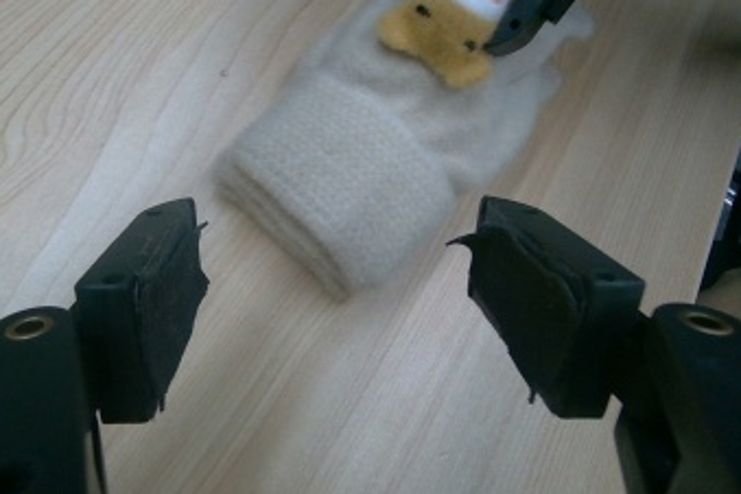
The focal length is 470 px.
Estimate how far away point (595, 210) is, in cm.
22.1
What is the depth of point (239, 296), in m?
0.177
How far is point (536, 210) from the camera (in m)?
0.097
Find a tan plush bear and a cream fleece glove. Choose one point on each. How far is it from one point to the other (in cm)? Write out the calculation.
Tan plush bear: at (440, 27), depth ≈ 15.5 cm
Cream fleece glove: at (348, 169), depth ≈ 16.0 cm
Gap across the image ≈ 5.5 cm
Depth gap = 16.0 − 15.5 = 0.5 cm
Distance = √(gap across the image² + depth gap²) = √(5.5² + 0.5²) = 5.5 cm
